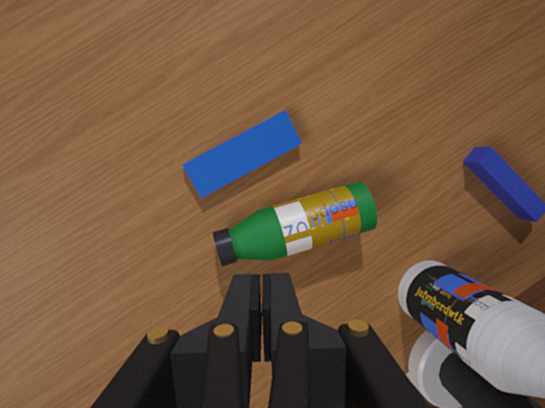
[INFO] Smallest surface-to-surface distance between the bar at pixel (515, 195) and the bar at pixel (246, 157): 17 centimeters
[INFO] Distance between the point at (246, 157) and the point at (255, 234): 7 centimeters
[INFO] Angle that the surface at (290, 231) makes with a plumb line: 82°
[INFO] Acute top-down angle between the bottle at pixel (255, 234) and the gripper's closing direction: 12°
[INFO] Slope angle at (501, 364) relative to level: 61°
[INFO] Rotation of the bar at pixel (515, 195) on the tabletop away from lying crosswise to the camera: 40°
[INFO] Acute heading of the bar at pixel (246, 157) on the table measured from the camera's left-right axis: 28°
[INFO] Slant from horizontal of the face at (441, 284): 90°
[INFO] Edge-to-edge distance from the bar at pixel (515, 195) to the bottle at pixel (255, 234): 12 centimeters
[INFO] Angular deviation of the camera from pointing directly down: 13°
